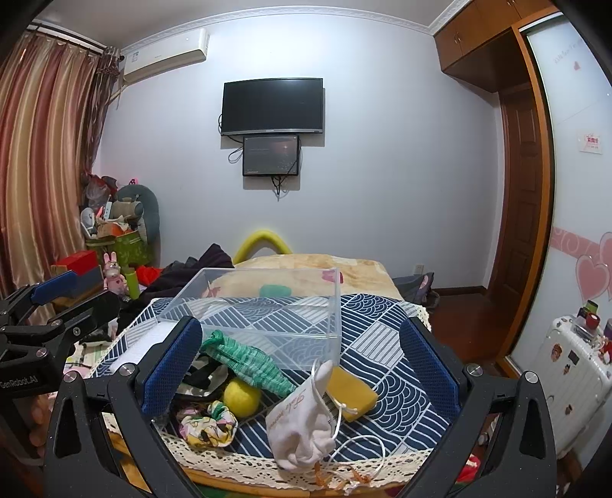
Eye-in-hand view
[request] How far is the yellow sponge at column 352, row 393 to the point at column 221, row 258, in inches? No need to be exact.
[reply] About 36 inches, straight-line.
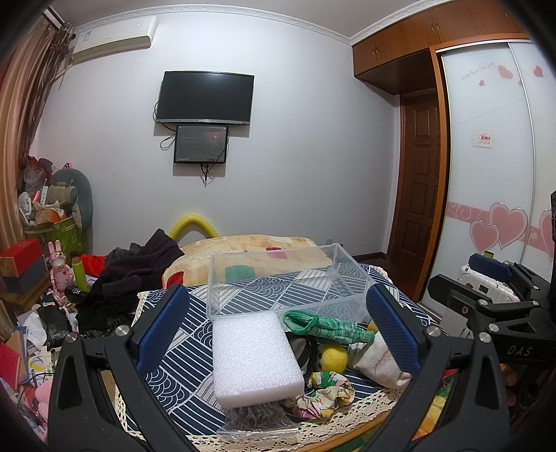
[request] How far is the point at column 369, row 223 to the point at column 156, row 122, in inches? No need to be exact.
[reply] About 89 inches, straight-line.
